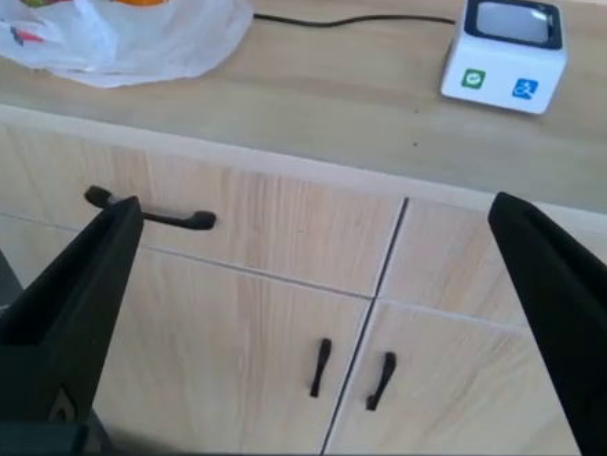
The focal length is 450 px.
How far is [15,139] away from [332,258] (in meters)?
0.312

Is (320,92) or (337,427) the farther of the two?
(337,427)

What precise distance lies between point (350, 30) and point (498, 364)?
410 millimetres

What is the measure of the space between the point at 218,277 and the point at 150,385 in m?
0.401

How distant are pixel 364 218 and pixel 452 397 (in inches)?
13.09

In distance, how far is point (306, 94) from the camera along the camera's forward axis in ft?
1.381

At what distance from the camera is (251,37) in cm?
48.7

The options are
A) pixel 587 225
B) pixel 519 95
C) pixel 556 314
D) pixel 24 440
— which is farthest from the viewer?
pixel 519 95

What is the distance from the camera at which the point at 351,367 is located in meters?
0.577

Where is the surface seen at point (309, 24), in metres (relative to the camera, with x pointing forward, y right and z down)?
(0.516, 0.006, -0.234)

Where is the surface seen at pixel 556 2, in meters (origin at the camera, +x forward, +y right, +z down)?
(0.662, 0.366, -0.327)

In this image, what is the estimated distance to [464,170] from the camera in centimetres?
36.7

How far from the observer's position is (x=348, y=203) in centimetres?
37.2

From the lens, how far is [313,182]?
0.363 m

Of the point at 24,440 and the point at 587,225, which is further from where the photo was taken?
the point at 587,225

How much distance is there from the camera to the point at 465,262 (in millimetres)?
398

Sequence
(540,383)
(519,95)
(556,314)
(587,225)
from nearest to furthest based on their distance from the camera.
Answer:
(556,314), (587,225), (519,95), (540,383)

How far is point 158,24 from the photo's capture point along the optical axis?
376mm

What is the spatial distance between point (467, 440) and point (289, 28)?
62.1 cm

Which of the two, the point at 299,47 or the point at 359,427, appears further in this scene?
the point at 359,427

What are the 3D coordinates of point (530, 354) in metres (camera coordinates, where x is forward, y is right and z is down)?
(0.480, 0.238, 0.134)

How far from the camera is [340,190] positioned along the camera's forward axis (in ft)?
1.196

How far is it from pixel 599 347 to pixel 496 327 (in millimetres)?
406
